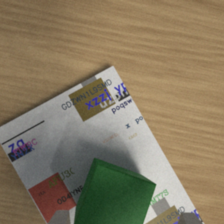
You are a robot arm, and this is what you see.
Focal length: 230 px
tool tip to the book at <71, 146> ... 9.5 cm.
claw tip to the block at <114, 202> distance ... 3.7 cm.
